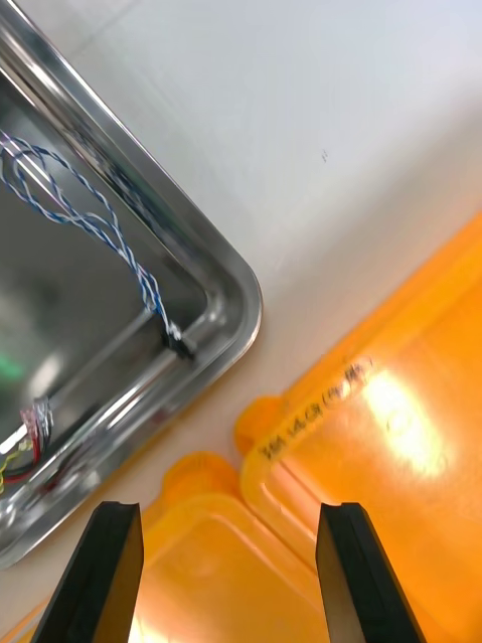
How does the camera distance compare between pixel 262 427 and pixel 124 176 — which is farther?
pixel 262 427

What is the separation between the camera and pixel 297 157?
0.26 m

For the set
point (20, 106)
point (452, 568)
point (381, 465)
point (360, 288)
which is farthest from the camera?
point (452, 568)

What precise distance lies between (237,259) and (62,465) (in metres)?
0.17

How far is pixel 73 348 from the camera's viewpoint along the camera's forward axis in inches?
9.83

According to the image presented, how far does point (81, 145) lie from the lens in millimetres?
230

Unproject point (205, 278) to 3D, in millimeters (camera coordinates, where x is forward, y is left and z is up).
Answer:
(254, 23, 28)

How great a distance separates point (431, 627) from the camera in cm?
32.6

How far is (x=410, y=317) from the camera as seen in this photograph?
216mm

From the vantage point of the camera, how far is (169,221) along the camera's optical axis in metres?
0.23

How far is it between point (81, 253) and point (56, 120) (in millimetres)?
78

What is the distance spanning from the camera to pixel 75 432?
258 millimetres

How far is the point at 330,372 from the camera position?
0.22 meters

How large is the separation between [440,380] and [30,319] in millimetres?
288

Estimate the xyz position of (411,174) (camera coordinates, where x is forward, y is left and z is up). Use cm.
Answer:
(27.2, -11.6, 10.0)

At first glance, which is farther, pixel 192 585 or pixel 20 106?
pixel 192 585
